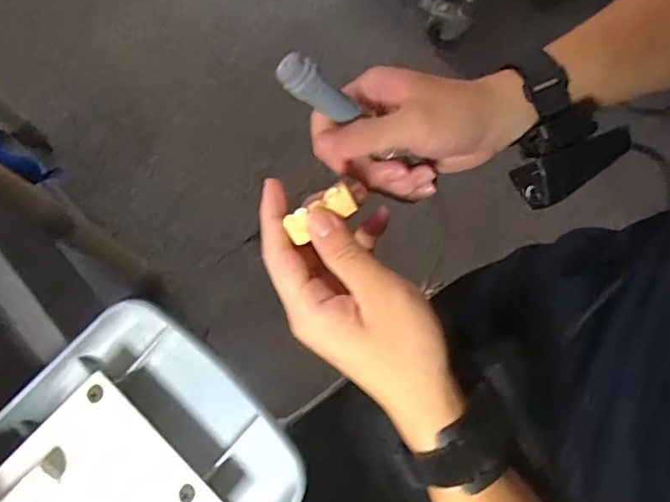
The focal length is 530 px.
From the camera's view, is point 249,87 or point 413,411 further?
point 249,87

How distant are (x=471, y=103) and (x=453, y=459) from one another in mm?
198

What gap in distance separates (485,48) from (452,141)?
98.2cm

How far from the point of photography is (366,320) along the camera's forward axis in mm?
268

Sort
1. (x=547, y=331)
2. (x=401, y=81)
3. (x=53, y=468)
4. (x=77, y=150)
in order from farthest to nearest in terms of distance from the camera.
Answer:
(x=77, y=150) → (x=547, y=331) → (x=401, y=81) → (x=53, y=468)

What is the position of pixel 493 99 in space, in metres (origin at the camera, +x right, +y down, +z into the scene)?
(0.094, -0.090, 0.315)

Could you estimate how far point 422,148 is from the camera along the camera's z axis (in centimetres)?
31.0

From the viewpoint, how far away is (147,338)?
0.266m

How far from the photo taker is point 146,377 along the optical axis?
0.865 feet

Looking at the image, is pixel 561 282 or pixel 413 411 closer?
pixel 413 411

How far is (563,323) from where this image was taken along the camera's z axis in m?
0.381

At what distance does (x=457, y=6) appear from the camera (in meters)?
1.092

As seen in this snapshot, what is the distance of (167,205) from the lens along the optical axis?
3.500 feet

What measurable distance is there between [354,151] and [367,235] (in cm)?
5.5

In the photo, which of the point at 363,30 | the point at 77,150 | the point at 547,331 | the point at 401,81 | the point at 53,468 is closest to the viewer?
the point at 53,468

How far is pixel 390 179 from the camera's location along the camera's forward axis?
1.090 ft

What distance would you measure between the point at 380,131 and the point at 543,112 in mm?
109

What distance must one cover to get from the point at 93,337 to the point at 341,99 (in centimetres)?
18.5

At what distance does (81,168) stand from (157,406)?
3.215ft

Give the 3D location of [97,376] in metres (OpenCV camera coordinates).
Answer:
(-0.110, 0.058, 0.246)

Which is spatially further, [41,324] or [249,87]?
[249,87]

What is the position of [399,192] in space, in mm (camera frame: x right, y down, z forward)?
(42, -38, 343)

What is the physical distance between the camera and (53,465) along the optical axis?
23.3cm
